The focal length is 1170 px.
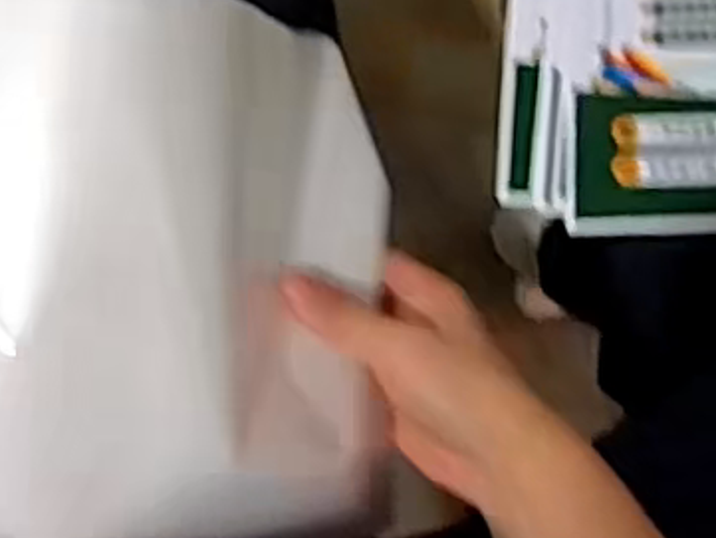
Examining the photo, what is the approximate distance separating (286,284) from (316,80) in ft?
0.326

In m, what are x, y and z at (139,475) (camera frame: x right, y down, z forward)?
(-0.086, 0.081, 0.457)

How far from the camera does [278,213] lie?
0.500 metres

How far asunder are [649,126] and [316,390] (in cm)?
18.5

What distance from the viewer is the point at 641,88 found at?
51.7 cm

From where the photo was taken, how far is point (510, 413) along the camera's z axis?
46.6 cm

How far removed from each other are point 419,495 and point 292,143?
0.574ft

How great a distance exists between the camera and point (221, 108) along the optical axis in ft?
1.492

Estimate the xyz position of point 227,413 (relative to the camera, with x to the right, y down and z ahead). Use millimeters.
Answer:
(-52, 57, 460)

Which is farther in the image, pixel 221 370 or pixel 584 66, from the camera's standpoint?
pixel 584 66

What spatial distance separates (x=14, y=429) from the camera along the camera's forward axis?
17.57 inches

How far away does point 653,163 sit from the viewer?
51.9cm

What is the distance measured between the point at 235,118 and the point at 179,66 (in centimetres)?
3.7

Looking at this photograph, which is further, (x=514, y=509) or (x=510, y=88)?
(x=510, y=88)

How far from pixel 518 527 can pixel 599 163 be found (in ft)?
0.533

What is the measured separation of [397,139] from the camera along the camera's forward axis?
0.961 metres

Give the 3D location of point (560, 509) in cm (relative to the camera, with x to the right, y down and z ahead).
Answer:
(7.5, 9.0, 44.7)

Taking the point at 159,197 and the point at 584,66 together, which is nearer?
the point at 159,197

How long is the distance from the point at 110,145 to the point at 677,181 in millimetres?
246

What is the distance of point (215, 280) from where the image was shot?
45.9cm

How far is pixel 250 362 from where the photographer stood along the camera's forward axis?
0.469 meters
